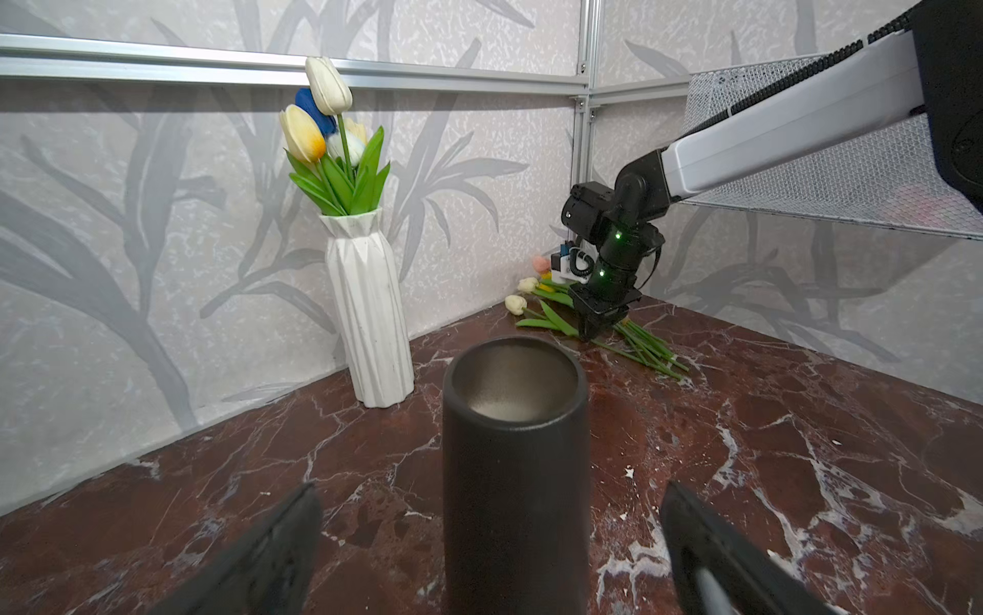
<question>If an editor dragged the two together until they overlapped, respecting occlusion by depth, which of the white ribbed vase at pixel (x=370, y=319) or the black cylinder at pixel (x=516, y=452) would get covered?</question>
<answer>The white ribbed vase.</answer>
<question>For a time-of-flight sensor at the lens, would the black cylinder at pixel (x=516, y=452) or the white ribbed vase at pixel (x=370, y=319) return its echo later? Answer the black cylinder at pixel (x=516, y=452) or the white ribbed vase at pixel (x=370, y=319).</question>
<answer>The white ribbed vase.</answer>
